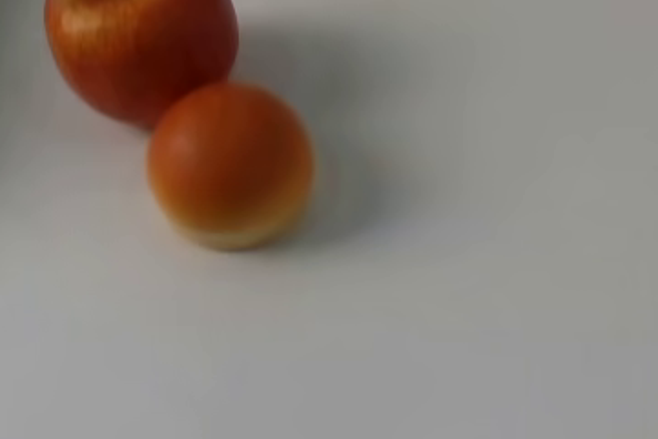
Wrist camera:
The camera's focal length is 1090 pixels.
- how far do I still have to push forward to be even with the red apple
- 31.2 cm
- Range to the orange-red peach-like fruit?
- 40.9 cm
- Check: the red apple lies to the left of the end effector? Answer yes or no.
- yes
